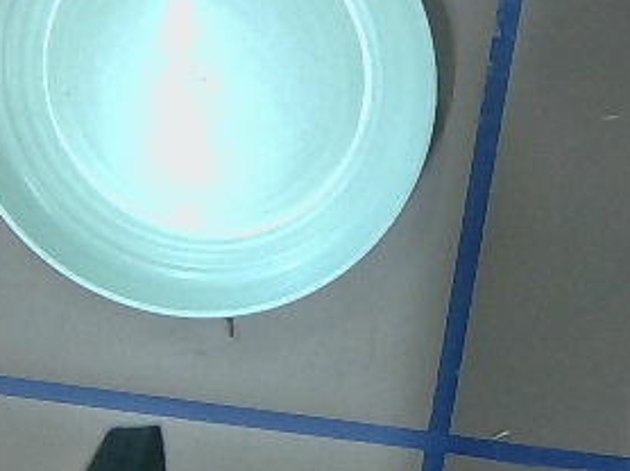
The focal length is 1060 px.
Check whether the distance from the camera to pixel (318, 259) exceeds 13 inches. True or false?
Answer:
true
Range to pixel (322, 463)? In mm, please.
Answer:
504 millimeters
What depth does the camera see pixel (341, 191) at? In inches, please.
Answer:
17.7 inches
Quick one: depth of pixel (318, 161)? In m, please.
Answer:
0.451 meters
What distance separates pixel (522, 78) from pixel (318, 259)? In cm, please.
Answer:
11.5 centimeters
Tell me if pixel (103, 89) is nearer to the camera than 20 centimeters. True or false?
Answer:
false
